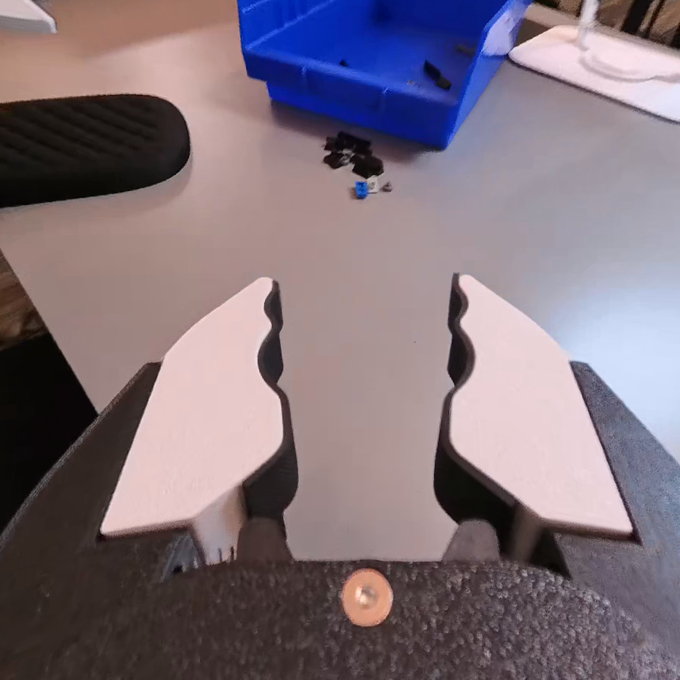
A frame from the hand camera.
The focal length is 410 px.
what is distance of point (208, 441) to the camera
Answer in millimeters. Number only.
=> 77
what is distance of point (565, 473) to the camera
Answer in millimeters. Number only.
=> 68
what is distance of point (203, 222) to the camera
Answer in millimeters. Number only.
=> 300
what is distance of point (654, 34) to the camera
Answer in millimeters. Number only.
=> 2276
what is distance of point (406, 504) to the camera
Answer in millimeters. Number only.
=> 193
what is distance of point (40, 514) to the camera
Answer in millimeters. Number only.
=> 68
